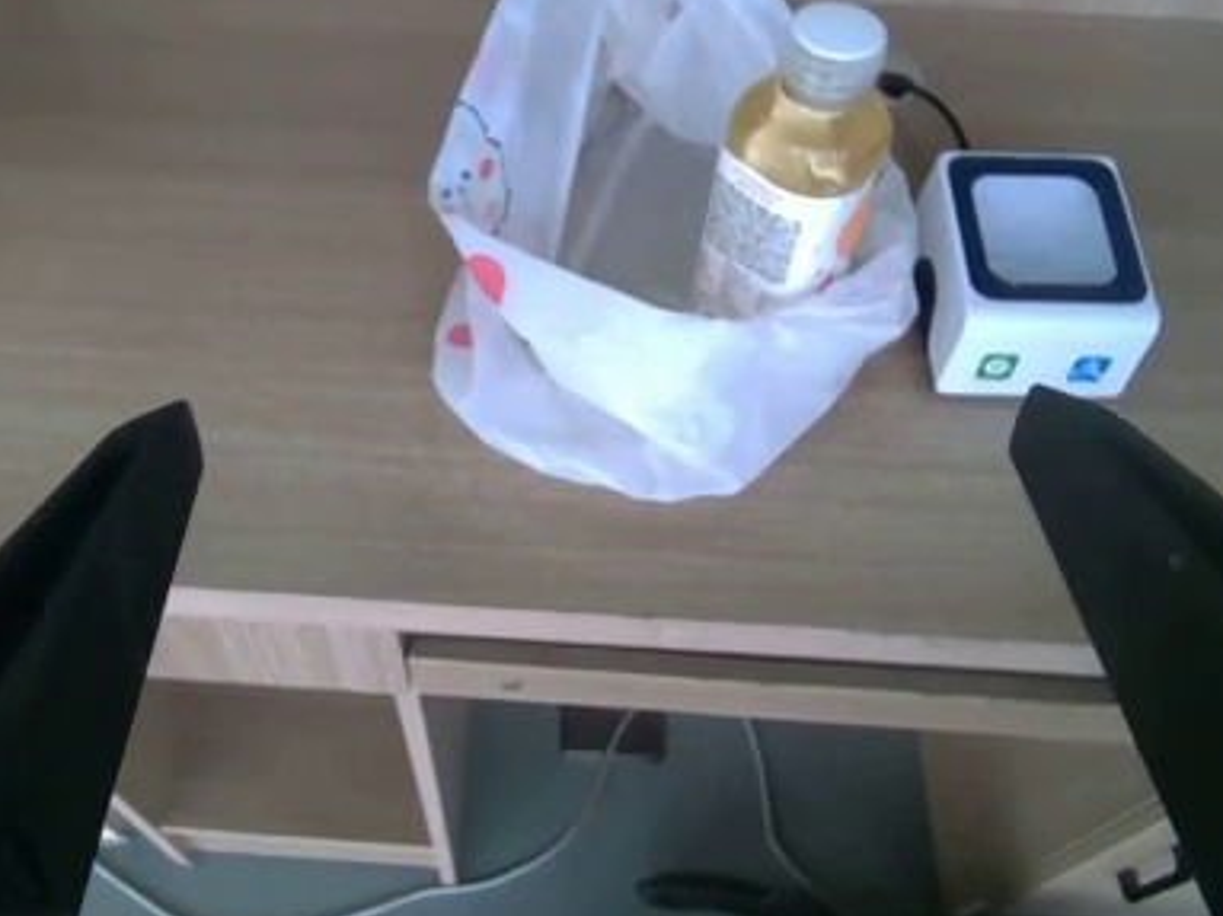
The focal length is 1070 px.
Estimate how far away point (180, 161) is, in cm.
61.1
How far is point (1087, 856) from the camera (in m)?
0.817
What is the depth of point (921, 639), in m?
0.445
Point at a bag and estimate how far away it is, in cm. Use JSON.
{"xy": [643, 397], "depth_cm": 43.5}
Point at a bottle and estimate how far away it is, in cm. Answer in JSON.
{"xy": [812, 132], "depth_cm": 41.1}
